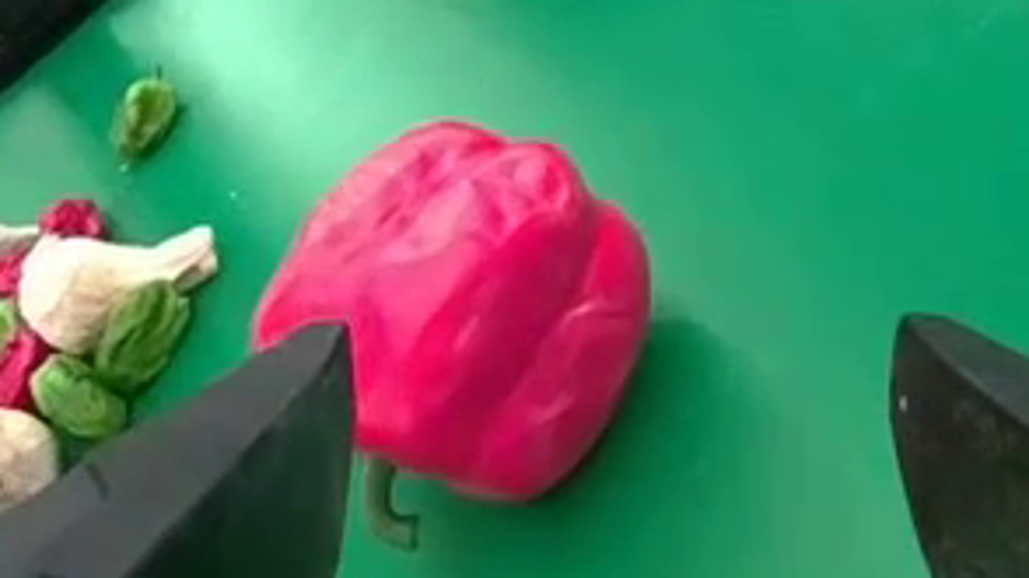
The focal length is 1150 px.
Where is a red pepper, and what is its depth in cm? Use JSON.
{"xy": [467, 257], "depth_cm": 23.8}
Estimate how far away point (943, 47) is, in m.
0.298
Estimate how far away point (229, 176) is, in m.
0.463
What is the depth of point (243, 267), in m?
0.410
